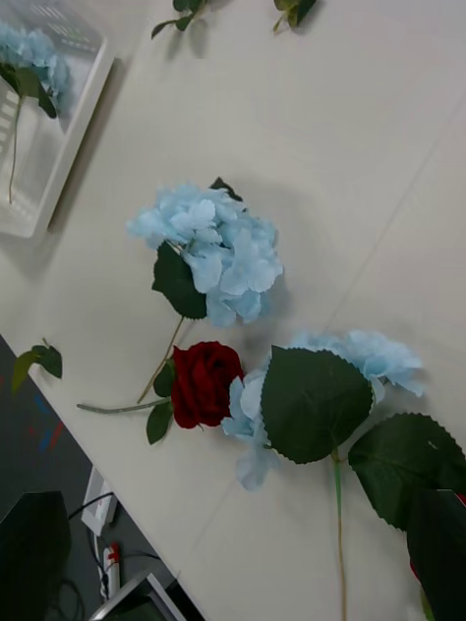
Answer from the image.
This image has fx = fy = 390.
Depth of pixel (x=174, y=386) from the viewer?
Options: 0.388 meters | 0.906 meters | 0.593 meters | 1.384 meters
0.388 meters
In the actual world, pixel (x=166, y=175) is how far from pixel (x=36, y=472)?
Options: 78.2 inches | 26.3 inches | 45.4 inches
78.2 inches
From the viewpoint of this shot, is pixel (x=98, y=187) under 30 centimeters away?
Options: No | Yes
No
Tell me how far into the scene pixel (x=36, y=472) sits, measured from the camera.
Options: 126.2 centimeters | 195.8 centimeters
195.8 centimeters
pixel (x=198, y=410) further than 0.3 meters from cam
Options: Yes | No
Yes
